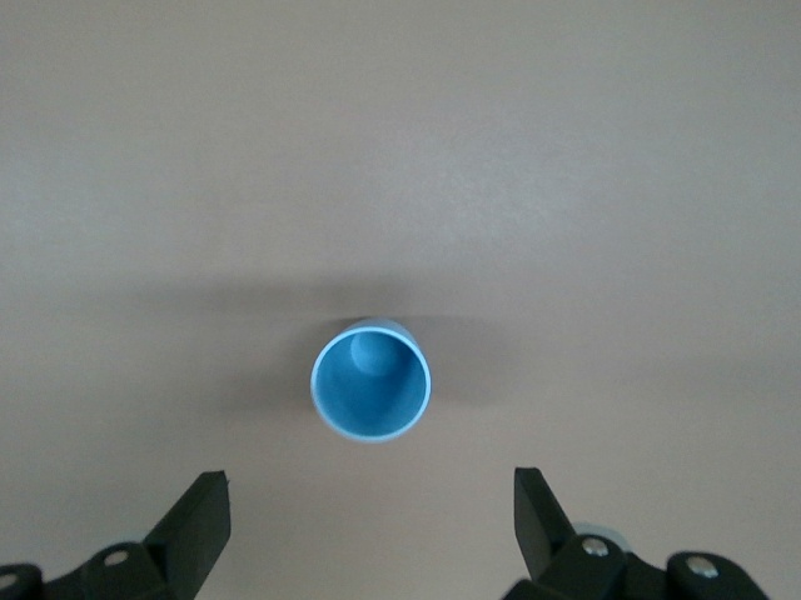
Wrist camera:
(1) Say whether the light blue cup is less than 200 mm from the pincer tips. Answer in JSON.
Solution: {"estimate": false}
